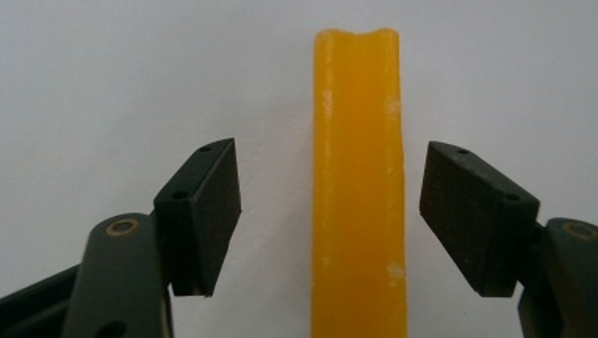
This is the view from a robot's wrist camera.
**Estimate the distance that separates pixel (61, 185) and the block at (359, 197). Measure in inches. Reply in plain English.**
A string stretched from pixel (61, 185) to the block at (359, 197) would measure 6 inches.

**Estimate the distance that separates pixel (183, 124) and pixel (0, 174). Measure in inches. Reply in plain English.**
A string stretched from pixel (183, 124) to pixel (0, 174) would measure 4 inches.

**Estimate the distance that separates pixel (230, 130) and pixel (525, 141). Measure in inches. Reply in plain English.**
A string stretched from pixel (230, 130) to pixel (525, 141) would measure 6 inches.

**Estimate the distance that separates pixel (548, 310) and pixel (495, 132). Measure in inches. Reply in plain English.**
A string stretched from pixel (548, 310) to pixel (495, 132) would measure 5 inches.

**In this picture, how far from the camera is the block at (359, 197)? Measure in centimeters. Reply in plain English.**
Looking through the camera, the block at (359, 197) is about 10 centimeters away.

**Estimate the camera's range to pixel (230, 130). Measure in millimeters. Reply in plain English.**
The z-distance from the camera to pixel (230, 130) is 180 millimeters.

